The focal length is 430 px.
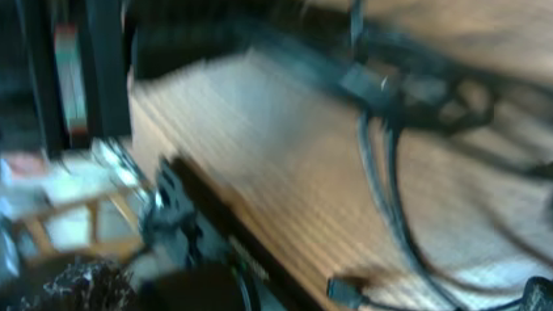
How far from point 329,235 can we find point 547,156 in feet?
0.472

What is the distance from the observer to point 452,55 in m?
0.201

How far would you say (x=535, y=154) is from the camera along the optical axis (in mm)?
177

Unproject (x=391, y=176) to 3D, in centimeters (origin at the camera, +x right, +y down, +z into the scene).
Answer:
(6.5, 1.2, 23.7)

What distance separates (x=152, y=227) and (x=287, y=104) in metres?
0.197

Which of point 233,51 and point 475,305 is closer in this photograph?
point 233,51

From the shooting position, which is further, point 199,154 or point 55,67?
point 199,154

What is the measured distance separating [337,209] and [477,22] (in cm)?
13.9

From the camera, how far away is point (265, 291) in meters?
0.294

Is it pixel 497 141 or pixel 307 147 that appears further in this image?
pixel 307 147

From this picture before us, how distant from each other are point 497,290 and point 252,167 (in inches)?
7.70

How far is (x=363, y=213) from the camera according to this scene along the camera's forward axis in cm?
25.6

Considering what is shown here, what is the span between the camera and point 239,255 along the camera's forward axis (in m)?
0.313

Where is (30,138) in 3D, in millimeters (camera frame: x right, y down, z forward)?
(-90, -7, 167)

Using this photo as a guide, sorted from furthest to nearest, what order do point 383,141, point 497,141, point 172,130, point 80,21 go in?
point 172,130 > point 383,141 > point 497,141 > point 80,21

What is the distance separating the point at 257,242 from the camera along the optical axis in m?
0.341

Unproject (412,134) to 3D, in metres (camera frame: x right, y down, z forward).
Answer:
(0.074, -0.011, 0.223)

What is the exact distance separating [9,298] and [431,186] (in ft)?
0.730

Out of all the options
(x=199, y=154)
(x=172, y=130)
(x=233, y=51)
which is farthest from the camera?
(x=172, y=130)

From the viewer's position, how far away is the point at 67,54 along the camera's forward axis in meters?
0.137

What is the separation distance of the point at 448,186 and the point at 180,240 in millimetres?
238

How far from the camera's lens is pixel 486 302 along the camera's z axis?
0.661 ft

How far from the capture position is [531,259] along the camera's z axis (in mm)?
183
